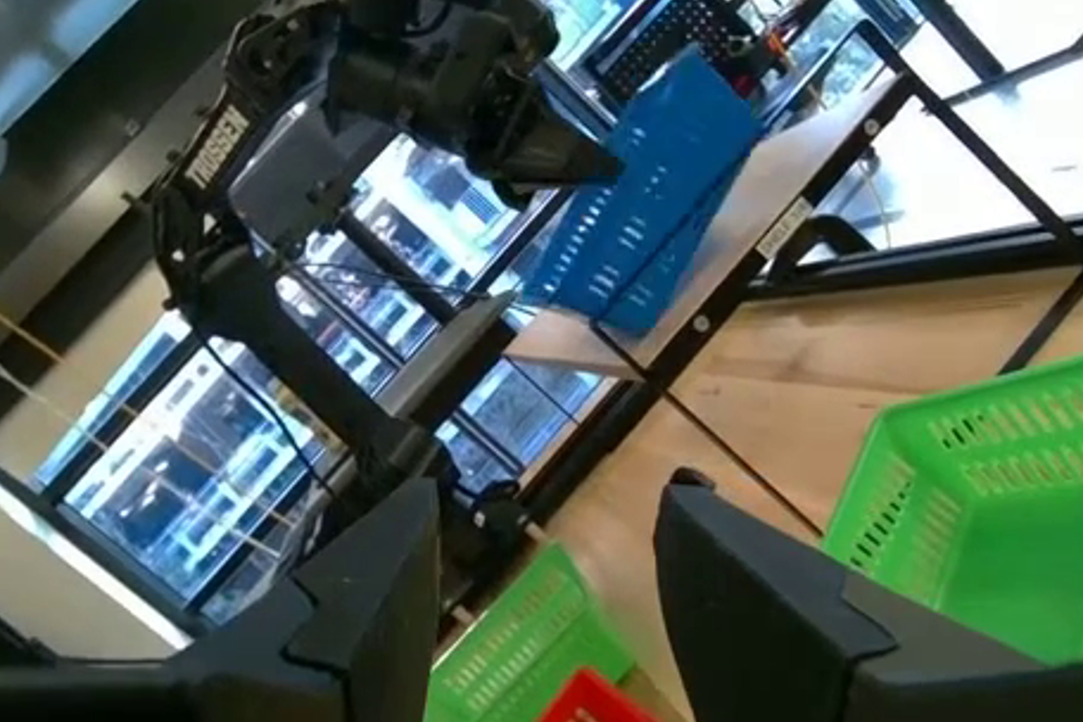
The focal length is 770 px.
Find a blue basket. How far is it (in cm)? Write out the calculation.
Location: (625, 241)
Endpoints: (586, 315), (715, 74)
Size in pixels = sqrt((715 - 586)**2 + (315 - 74)**2) = 273 px
Real size ~ 13.3 cm
Distance from the camera = focal length * real size / size in pixels = 770 * 13.3 / 273 = 37.5 cm
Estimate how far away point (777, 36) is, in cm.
261.4
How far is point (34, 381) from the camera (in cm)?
324.0
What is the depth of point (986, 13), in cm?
320.9
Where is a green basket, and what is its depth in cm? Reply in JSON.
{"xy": [1022, 507], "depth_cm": 32.5}
